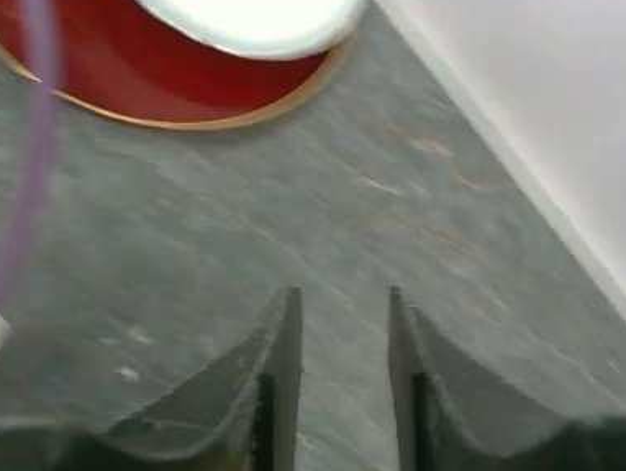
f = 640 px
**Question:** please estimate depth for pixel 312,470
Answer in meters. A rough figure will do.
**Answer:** roughly 0.43 meters

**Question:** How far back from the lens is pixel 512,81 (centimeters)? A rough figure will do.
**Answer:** roughly 54 centimeters

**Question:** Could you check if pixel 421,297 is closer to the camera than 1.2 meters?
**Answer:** yes

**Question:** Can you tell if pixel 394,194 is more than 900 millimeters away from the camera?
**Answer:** no

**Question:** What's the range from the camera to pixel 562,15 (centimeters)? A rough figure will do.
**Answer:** roughly 47 centimeters

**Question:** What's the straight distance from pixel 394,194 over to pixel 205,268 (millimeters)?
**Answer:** roughly 163 millimeters

